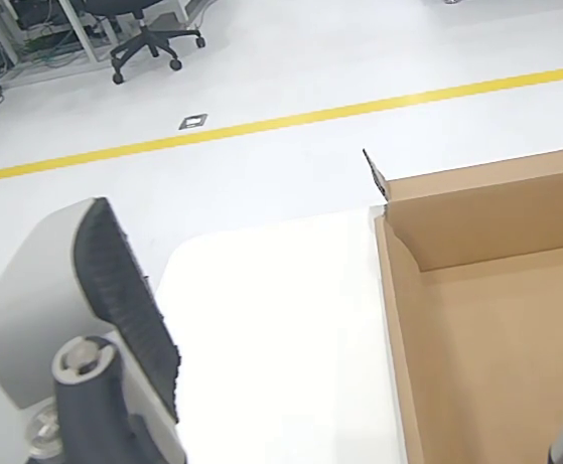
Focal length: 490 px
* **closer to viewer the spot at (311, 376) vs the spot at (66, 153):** The spot at (311, 376)
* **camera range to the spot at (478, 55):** 217.0 centimetres
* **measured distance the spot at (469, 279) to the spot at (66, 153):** 250.1 centimetres
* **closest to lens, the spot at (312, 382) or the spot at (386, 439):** The spot at (386, 439)
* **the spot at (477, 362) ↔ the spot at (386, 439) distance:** 8.0 centimetres
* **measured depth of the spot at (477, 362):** 31.5 centimetres
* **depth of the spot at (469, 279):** 37.3 centimetres
